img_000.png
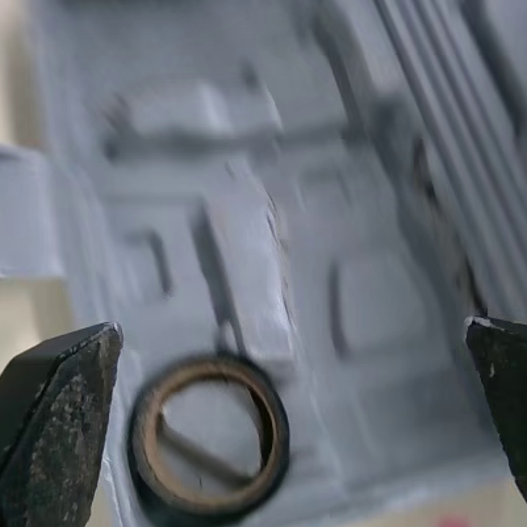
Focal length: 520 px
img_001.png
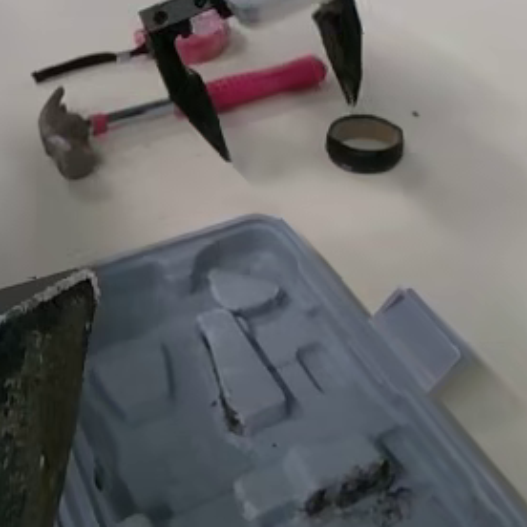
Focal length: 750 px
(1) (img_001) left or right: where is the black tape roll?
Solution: right
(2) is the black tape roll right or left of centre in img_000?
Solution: left
